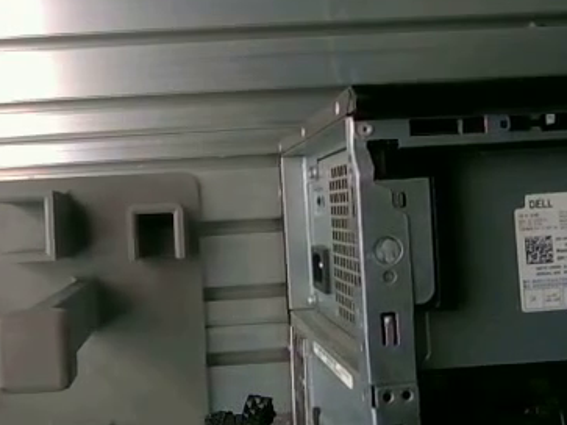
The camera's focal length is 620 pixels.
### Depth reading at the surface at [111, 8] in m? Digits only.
0.366

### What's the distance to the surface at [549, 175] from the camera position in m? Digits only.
0.240

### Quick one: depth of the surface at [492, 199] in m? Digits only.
0.236

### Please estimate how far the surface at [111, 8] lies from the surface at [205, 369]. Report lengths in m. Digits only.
0.227

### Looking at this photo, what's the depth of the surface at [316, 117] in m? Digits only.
0.270

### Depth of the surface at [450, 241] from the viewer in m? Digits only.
0.230

